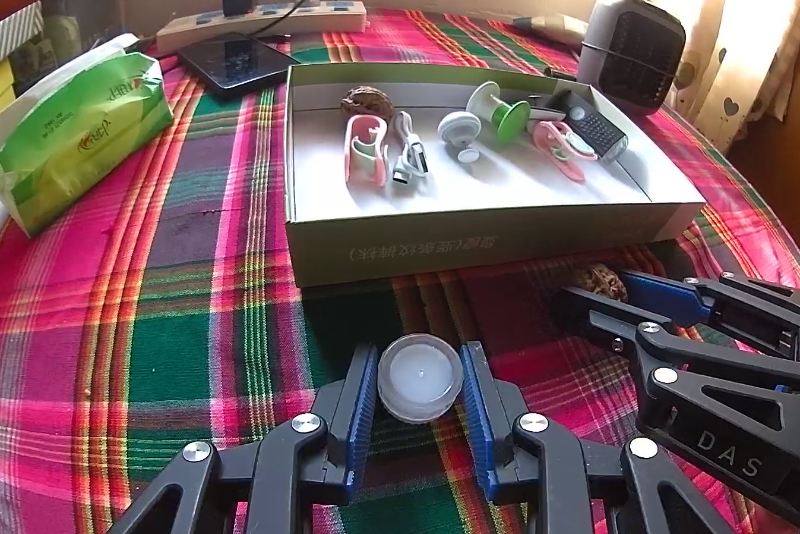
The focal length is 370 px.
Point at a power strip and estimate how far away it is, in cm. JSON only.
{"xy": [264, 20], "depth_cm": 31.8}
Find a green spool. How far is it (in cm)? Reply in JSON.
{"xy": [502, 108], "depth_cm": 21.7}
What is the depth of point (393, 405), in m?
0.107
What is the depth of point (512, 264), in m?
0.167
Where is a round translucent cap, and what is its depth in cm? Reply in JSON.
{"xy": [419, 378], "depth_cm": 11.1}
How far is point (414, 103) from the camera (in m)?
0.242
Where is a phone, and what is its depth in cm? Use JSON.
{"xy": [235, 60], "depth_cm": 25.8}
